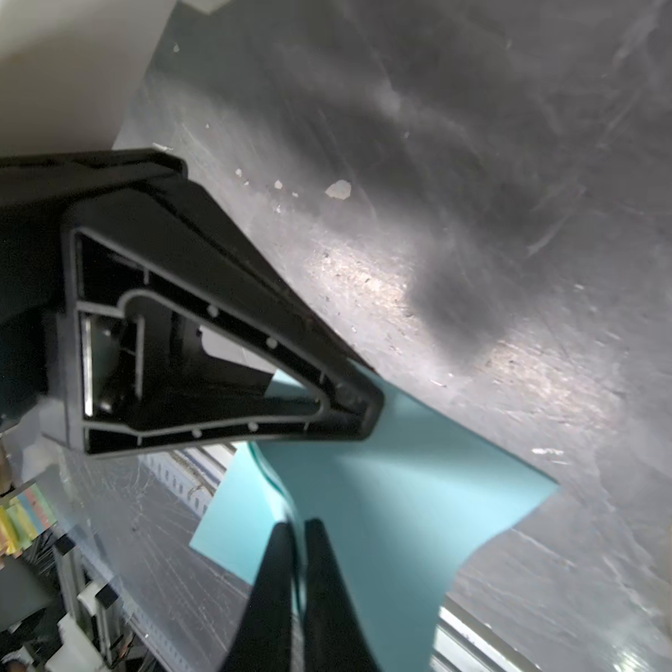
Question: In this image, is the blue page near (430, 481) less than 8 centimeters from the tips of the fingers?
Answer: yes

